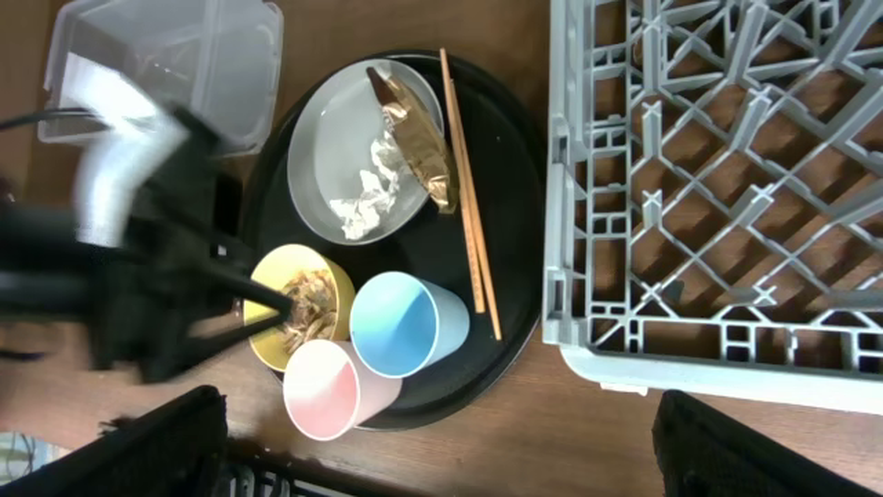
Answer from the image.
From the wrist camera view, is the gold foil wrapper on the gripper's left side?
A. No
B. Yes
B. Yes

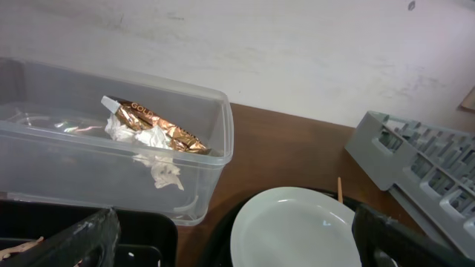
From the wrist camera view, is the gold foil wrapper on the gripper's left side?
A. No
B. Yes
B. Yes

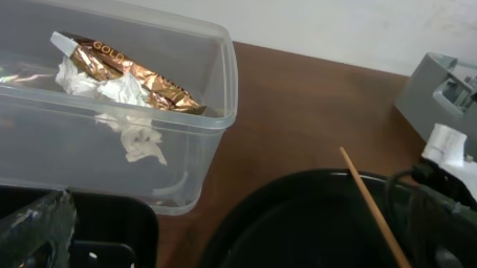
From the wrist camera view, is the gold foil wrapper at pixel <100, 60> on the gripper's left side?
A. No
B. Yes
B. Yes

